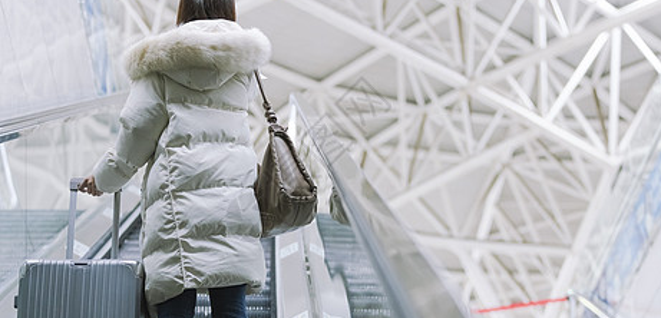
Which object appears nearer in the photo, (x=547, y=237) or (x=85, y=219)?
(x=85, y=219)

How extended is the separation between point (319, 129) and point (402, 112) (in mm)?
16100

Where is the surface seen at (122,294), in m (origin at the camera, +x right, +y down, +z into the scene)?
(-0.73, 0.48, 3.61)

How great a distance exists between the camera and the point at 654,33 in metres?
19.9

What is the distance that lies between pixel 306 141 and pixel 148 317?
119 inches

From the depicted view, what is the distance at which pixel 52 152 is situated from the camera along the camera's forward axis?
736 centimetres

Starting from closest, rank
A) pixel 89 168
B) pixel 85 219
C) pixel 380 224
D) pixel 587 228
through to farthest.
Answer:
1. pixel 380 224
2. pixel 85 219
3. pixel 89 168
4. pixel 587 228

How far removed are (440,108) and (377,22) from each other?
4.98m

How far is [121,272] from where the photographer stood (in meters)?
3.60

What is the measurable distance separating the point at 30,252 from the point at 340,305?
8.36ft

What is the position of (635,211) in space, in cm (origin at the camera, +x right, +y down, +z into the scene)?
(273, 47, 929)

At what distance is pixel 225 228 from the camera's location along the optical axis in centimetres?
360

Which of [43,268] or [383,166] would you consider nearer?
[43,268]

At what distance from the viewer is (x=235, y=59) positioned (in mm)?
3709

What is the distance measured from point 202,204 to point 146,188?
0.87ft

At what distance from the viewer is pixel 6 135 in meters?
4.65

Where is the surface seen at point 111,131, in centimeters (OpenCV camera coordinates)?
(-228, -29, 1066)

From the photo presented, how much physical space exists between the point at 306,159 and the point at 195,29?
2.92m

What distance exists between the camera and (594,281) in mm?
10024

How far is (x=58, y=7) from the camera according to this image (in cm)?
894

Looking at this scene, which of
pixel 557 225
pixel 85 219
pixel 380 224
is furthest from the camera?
pixel 557 225

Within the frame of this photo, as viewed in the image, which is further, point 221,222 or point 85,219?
point 85,219

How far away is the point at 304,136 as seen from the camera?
22.7 feet
